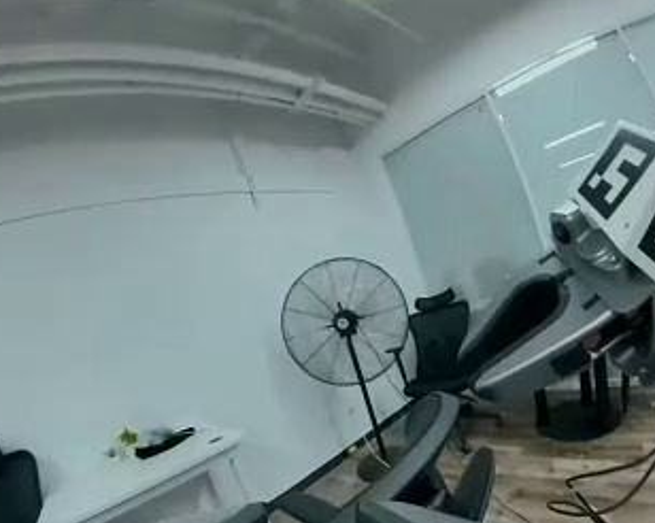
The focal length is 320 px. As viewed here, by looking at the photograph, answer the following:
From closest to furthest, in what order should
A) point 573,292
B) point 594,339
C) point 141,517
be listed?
point 594,339 < point 573,292 < point 141,517

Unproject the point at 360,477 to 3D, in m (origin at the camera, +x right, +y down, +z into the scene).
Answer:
(0.271, 1.608, 2.053)

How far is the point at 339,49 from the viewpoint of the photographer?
3.279 m

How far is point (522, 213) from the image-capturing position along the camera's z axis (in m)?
2.666

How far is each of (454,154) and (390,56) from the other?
138.0cm

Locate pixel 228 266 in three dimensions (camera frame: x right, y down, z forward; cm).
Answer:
(-74.1, 2.4, 238.6)

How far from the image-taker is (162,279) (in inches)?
80.40

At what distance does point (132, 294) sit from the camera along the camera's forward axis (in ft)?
6.170

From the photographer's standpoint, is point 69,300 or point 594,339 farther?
point 69,300

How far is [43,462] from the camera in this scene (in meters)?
1.164

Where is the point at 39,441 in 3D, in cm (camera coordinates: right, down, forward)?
(-160.9, 89.1, 120.1)

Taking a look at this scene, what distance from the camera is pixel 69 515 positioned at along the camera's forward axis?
0.776 metres

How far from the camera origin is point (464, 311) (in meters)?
2.821

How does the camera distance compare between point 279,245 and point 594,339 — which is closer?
point 594,339

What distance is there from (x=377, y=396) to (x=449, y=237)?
173.3 centimetres

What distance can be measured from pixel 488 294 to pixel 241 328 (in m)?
2.265

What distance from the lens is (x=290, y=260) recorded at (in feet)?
9.072

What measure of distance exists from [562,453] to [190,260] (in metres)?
2.824

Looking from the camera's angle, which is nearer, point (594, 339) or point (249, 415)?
point (594, 339)

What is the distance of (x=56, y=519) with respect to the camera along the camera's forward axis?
747 millimetres

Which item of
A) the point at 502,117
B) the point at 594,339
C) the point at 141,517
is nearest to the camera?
the point at 594,339

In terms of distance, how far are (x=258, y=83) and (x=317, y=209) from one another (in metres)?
1.229

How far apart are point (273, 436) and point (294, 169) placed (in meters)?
2.455
